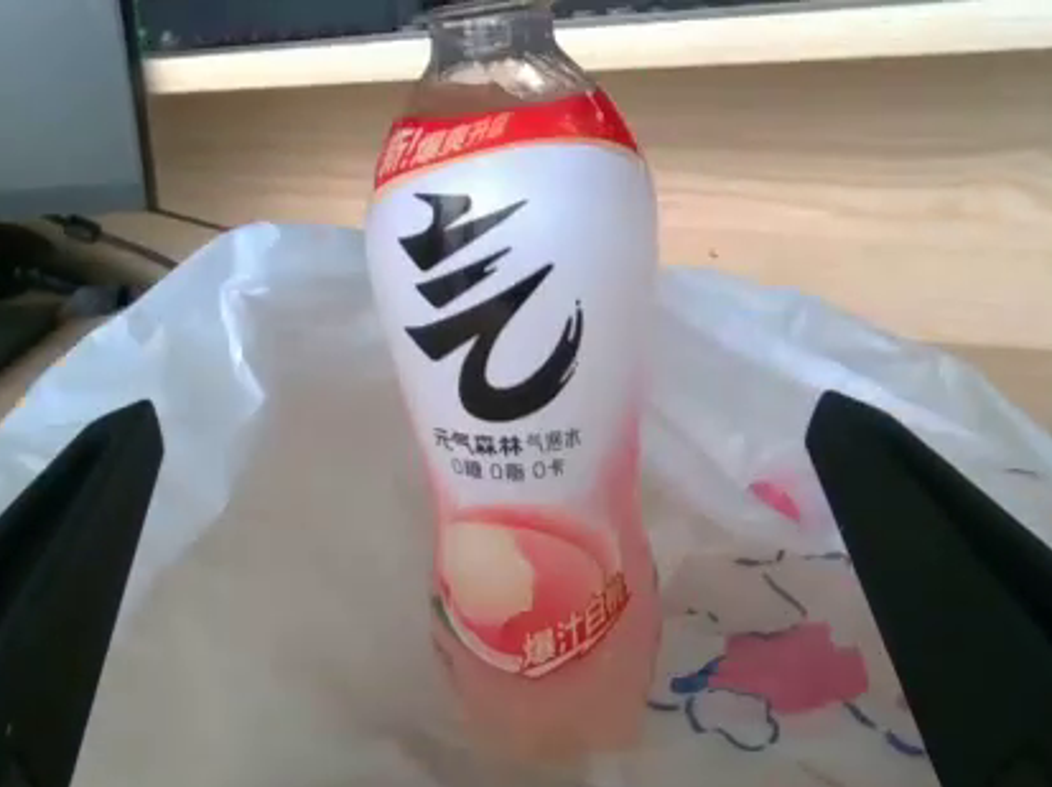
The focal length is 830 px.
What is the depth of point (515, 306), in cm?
16.5
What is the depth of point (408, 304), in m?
0.176
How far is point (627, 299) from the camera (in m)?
0.168
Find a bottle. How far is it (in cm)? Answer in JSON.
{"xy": [510, 225], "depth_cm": 15.9}
